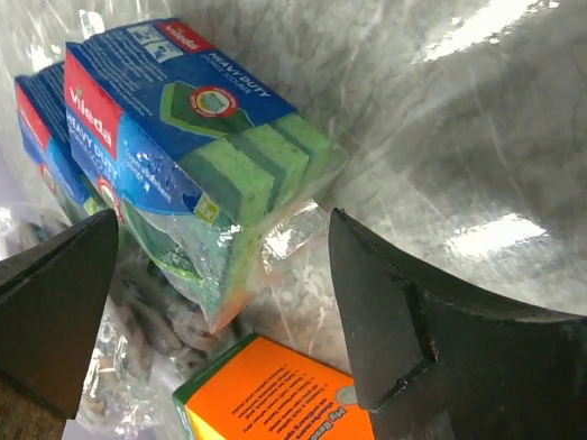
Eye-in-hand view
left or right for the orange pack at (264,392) Right.
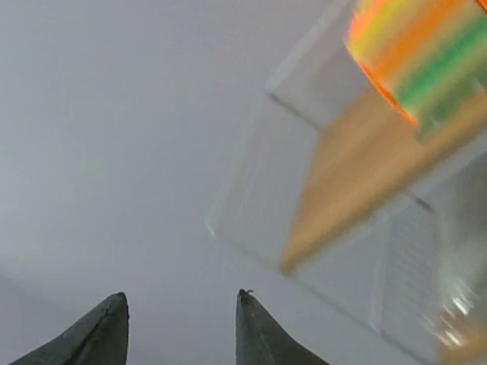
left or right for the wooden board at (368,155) Right.
